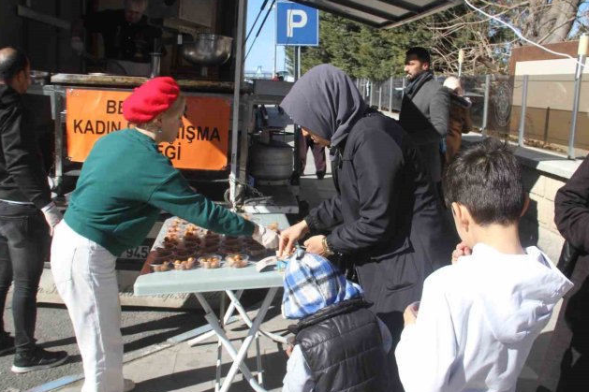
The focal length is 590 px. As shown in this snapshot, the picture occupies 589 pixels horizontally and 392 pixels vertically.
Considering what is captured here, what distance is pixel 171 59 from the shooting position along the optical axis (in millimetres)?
7121

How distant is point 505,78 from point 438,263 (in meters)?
6.10

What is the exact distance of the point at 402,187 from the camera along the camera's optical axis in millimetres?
2273

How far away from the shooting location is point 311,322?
2.14m

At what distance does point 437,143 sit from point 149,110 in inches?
124

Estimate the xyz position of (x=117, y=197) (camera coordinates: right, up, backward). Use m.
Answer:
(-0.77, -0.01, -2.57)

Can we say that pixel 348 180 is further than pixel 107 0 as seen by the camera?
No

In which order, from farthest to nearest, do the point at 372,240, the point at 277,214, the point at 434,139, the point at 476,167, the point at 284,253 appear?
the point at 434,139, the point at 277,214, the point at 284,253, the point at 372,240, the point at 476,167

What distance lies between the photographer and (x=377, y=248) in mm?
2346

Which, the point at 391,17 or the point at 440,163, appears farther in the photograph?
the point at 391,17

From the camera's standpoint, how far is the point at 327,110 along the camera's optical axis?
2322 mm

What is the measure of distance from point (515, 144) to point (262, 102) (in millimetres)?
3886

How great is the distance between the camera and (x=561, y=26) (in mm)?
10765

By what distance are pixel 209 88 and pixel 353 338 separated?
9.59 feet

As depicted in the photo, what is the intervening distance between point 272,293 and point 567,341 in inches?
53.8

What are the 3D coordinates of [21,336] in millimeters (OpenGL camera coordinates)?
(-1634, -840, -3523)

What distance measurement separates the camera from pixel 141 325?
4.39 m

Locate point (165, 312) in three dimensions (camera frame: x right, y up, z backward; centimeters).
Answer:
(-102, -92, -464)

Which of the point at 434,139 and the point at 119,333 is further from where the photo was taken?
the point at 434,139

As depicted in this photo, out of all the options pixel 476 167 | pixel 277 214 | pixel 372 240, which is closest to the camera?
pixel 476 167

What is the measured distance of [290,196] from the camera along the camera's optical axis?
5112 mm

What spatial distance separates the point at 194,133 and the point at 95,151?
74.0 inches

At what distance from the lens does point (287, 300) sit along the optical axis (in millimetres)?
2204
